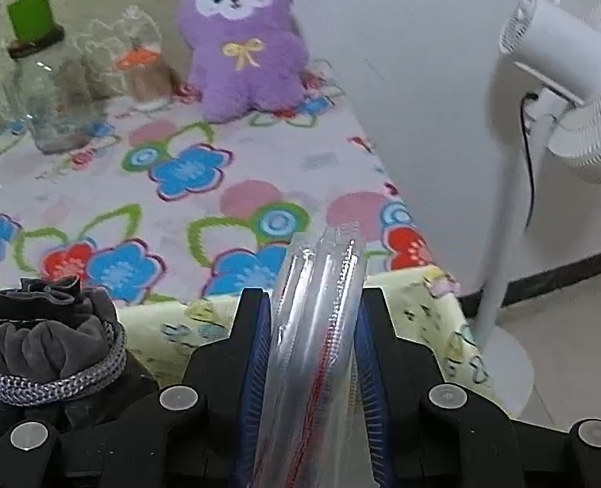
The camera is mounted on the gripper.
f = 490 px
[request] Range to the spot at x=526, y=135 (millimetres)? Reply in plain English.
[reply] The camera sees the spot at x=526, y=135 at a depth of 621 millimeters.
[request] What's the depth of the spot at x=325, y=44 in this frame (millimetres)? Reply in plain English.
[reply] The depth of the spot at x=325, y=44 is 648 millimeters.
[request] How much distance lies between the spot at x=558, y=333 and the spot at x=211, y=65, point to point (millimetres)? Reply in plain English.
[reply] The 3D distance between the spot at x=558, y=333 and the spot at x=211, y=65 comes to 1036 millimeters.
